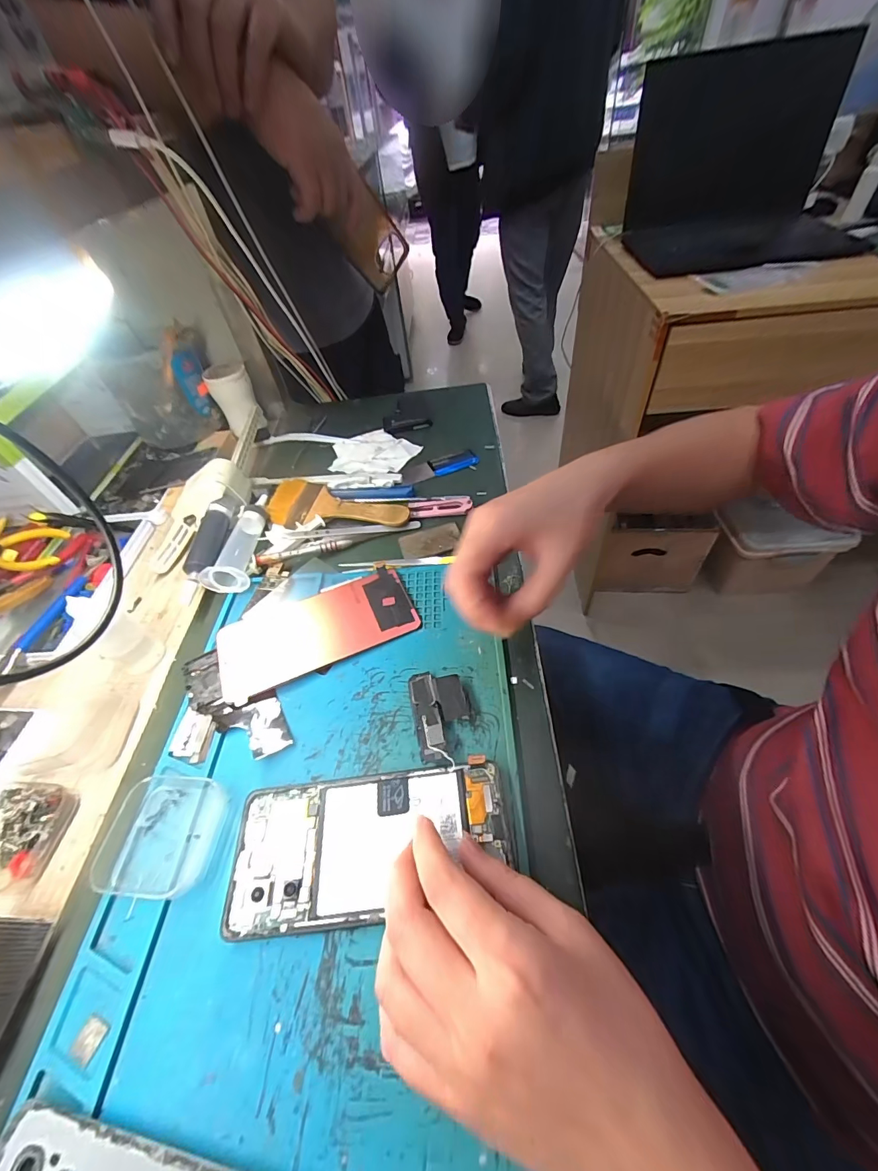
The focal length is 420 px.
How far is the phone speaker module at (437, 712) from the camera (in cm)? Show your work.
Opposite edges: (432, 675), (450, 762)
Physical span: about 6.2 cm
Apparent span = sqrt((450 - 432)^2 + (762 - 675)^2) = 89 px
Distance = focal length * physical span / apparent span = 420 * 6.2 / 89 = 29.3 cm
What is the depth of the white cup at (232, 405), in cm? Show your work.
Opposite edges: (211, 366), (239, 438)
Physical span: about 10.5 cm
Apparent span = sqrt((239 - 211)^2 + (438 - 366)^2) = 77 px
Distance = focal length * physical span / apparent span = 420 * 10.5 / 77 = 57.3 cm
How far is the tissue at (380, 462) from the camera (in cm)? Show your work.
Opposite edges: (334, 452), (421, 448)
Physical span: about 10.8 cm
Apparent span = sqrt((421 - 334)^2 + (452 - 448)^2) = 87 px
Distance = focal length * physical span / apparent span = 420 * 10.8 / 87 = 52.1 cm
